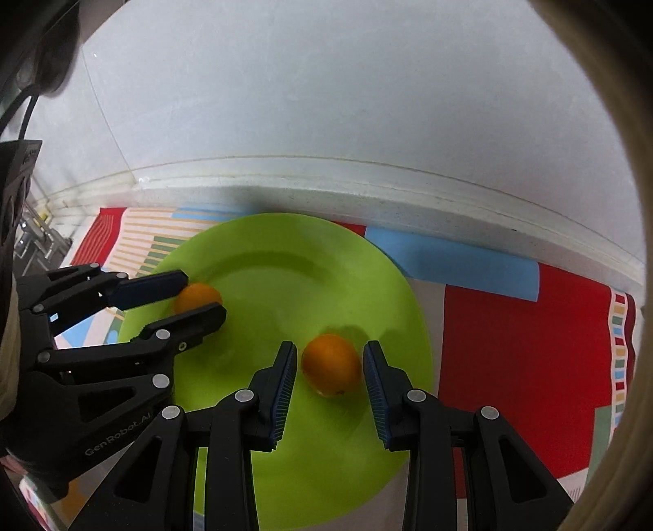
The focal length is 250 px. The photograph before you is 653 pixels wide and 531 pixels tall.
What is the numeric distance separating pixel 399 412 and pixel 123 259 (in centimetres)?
29.0

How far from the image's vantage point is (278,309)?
165 mm

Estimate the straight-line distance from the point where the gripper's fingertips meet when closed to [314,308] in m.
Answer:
0.041

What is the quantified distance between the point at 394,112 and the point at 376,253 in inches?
3.75

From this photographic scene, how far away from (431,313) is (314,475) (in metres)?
0.126

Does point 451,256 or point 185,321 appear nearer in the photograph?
point 185,321

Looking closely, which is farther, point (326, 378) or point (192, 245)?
point (192, 245)

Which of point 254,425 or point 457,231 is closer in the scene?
point 254,425

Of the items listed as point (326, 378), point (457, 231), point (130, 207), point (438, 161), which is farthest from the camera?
point (130, 207)

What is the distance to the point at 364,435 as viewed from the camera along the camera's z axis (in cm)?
11.5

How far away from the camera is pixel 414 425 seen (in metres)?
0.065

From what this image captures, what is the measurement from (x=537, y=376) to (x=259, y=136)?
0.898 ft

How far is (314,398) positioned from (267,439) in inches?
3.00

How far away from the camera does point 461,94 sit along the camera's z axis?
101mm

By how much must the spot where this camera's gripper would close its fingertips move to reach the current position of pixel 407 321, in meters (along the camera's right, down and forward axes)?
(0.045, -0.012, 0.014)

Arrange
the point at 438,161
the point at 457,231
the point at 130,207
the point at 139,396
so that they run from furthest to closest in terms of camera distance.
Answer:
1. the point at 130,207
2. the point at 457,231
3. the point at 438,161
4. the point at 139,396

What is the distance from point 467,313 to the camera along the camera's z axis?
160mm

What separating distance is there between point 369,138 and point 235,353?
16.6cm

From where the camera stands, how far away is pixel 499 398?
0.127m

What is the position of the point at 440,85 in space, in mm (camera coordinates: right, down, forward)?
(63, -111, 101)

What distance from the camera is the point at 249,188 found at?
0.616 ft

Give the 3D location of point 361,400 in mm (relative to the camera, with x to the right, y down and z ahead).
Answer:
(17, 66, 128)

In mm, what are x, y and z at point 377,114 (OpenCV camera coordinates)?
(29, -103, 129)

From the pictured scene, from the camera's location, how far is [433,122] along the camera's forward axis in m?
0.123

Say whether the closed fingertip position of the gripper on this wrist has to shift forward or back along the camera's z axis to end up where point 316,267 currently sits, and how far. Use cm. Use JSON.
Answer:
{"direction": "forward", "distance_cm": 4.5}

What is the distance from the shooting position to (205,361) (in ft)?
0.484

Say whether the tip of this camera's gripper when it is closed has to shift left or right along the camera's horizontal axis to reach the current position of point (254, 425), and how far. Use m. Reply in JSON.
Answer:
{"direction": "left", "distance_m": 0.025}
